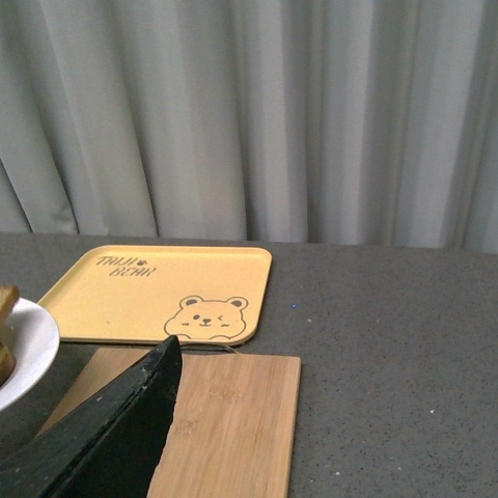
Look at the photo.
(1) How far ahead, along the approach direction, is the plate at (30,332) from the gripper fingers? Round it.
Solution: 21 centimeters.
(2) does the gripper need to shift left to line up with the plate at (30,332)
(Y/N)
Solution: Y.
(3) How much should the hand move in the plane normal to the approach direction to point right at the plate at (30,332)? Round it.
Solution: Left: 26 centimeters, down: 18 centimeters.
